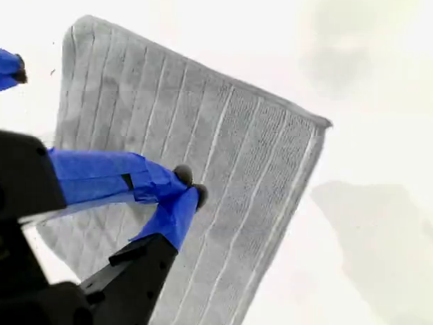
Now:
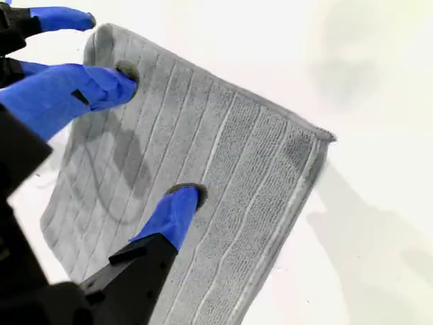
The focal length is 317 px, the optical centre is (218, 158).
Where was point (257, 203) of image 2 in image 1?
[262, 188]
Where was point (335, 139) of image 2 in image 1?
[332, 125]
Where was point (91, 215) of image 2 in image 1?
[92, 213]
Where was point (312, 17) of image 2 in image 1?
[303, 9]
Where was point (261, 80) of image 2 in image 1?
[257, 71]
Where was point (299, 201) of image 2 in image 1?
[302, 184]
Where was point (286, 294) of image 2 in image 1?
[296, 267]
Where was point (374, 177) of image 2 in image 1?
[371, 157]
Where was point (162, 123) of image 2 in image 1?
[158, 117]
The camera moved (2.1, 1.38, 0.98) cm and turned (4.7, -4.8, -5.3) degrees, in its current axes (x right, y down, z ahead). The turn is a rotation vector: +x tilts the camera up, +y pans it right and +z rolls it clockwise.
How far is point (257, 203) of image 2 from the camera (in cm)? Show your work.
Same point in image 1: (262, 188)
Lens distortion: small
With the camera's turn undone = (262, 188) rotated by (-4.7, 4.8, 5.3) degrees = (286, 220)
Disparity in x = 286 - 257 = 29 px
Pixels from centre = 286 - 218 = 68 px
Depth = (focal length * move right - pixels from centre * move ahead) / disparity = (317 * 2.1 - 68 * 0.98) / 29 = (665.7 - 66.64) / 29 = 599.06 / 29 = 20.7 cm
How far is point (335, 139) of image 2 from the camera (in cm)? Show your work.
Same point in image 1: (332, 125)
Lens distortion: small
With the camera's turn undone = (332, 125) rotated by (-4.7, 4.8, 5.3) degrees = (364, 163)
Disparity in x = 364 - 335 = 29 px
Pixels from centre = 364 - 218 = 146 px
Depth = (focal length * move right - pixels from centre * move ahead) / disparity = (317 * 2.1 - 146 * 0.98) / 29 = (665.7 - 143.08) / 29 = 522.62 / 29 = 18.0 cm
